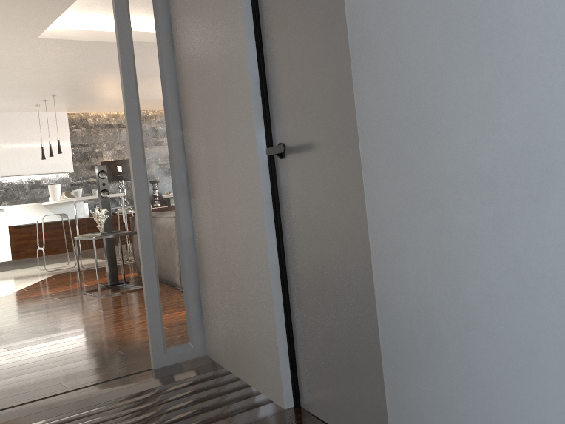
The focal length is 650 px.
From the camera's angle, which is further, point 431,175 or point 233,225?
point 233,225

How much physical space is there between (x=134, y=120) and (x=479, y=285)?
260 cm

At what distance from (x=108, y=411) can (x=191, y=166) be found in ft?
4.01

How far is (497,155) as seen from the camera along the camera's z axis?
967mm

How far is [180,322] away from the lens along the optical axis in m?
3.47

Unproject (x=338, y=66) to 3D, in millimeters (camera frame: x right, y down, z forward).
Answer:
(165, -430, 1910)

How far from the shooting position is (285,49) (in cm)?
225

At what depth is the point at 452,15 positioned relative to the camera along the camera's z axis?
1028mm

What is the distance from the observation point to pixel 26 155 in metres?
11.2

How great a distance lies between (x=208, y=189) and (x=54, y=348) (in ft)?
5.79

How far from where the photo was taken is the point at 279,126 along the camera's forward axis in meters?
2.38

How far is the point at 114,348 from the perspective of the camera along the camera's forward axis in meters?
3.98

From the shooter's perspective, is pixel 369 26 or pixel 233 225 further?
pixel 233 225

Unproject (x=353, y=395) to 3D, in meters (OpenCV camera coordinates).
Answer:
(0.23, 0.58, 2.06)

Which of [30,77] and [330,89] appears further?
[30,77]

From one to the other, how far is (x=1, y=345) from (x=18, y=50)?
142 inches

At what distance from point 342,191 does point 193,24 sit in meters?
1.48

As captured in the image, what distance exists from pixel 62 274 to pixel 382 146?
27.9 ft

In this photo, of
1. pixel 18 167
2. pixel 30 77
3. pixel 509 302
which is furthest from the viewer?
pixel 18 167

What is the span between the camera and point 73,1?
543 centimetres

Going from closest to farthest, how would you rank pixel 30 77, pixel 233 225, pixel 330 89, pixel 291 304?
pixel 330 89 < pixel 291 304 < pixel 233 225 < pixel 30 77

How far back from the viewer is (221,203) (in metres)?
2.97

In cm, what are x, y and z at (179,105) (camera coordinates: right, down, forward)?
(-53, -56, 347)
